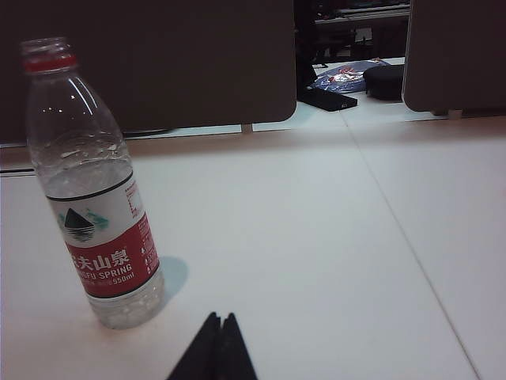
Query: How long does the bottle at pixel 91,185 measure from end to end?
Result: Looks like 22.4 centimeters.
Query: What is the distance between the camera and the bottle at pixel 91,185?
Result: Estimated at 24.3 centimeters.
